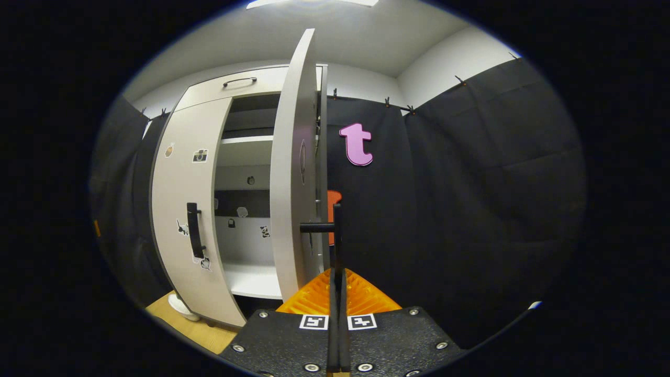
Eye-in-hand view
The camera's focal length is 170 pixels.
[request] How long would a straight line from the point at x=405, y=85 to the point at x=438, y=130 be in centimetres?
[reply] Just about 119 cm.
[request] How long would a straight line from the point at x=436, y=206 to the point at x=409, y=188 be in centimetres?
[reply] Just about 20 cm.
[request] How long would a straight line from the point at x=325, y=109 to the point at x=466, y=162 be in centimetres?
[reply] Just about 67 cm.
[request] Camera distance of the point at x=438, y=130 in centimetres?
[reply] 75 cm.
